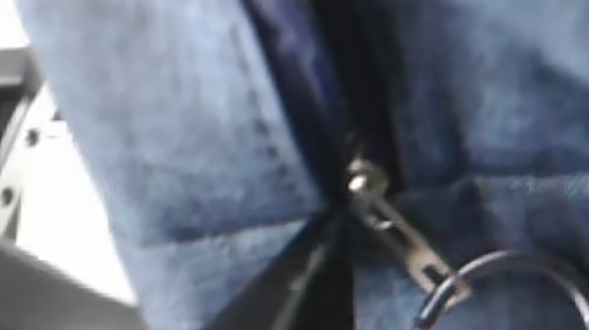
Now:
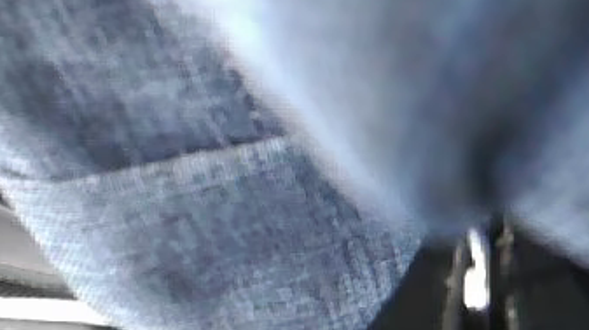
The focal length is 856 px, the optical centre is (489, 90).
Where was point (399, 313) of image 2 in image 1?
on the gripper
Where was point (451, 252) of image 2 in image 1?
on the gripper
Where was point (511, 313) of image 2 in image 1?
on the gripper
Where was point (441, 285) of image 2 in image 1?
on the gripper
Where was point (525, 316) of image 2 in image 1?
on the gripper
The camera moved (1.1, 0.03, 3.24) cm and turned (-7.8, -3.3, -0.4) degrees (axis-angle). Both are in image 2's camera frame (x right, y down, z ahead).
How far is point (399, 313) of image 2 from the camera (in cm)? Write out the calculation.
Match in image 1: it moves with the camera, so can't triangulate
Estimated depth ≈ 8.9 cm
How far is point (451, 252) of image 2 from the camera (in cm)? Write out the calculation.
Match in image 1: it moves with the camera, so can't triangulate
Estimated depth ≈ 10.1 cm
